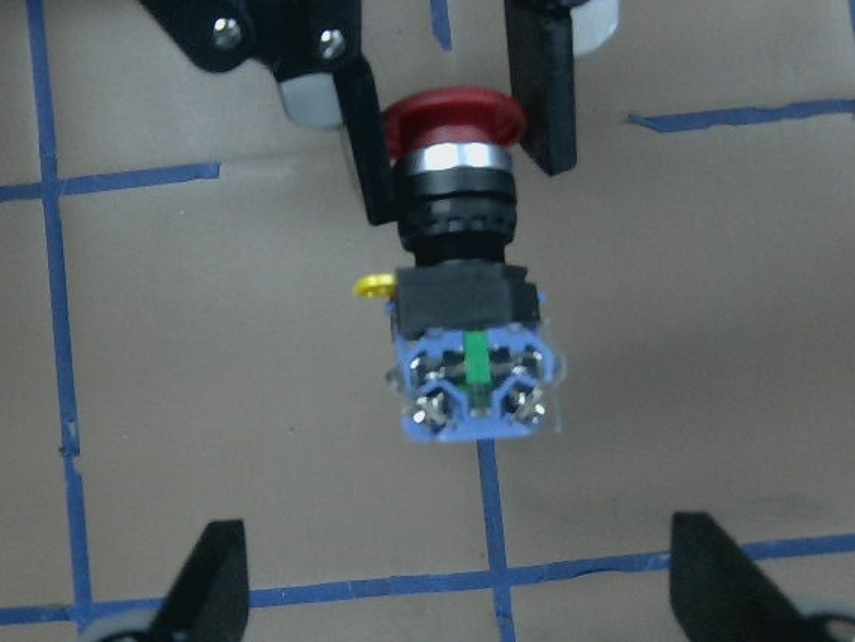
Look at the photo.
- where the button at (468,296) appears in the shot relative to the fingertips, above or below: Above.
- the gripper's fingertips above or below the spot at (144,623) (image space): Above.
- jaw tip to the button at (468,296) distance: 5.8 cm.
